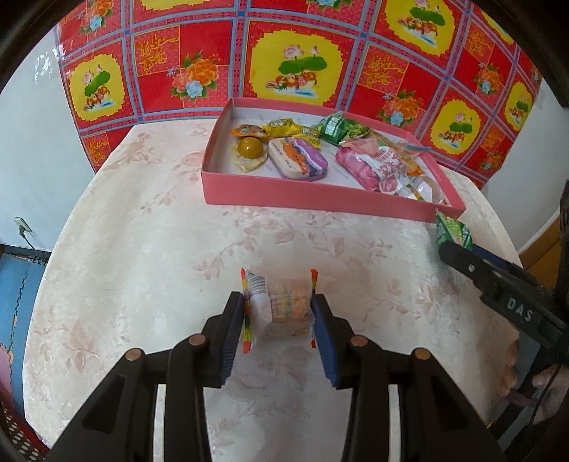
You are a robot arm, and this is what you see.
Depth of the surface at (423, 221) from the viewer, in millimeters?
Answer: about 196 mm
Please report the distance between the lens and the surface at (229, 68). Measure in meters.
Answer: about 0.202 m
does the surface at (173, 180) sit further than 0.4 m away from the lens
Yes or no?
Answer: no
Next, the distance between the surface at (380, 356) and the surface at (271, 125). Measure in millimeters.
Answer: about 241 mm
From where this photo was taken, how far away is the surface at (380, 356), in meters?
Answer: about 0.062 m
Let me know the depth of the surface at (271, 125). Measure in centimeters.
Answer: about 22.4 cm
